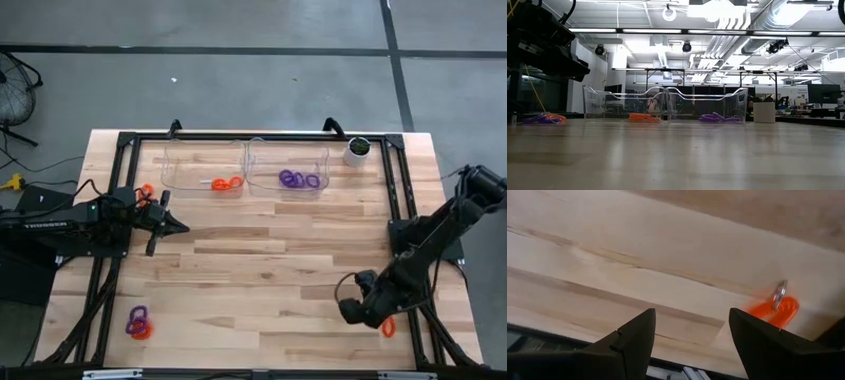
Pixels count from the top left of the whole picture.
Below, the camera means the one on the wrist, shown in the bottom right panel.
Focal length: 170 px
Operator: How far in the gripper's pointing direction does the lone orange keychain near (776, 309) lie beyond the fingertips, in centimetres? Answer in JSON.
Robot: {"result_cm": 2.9}
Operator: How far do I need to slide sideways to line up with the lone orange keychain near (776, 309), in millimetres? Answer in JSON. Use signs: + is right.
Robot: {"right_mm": 71}
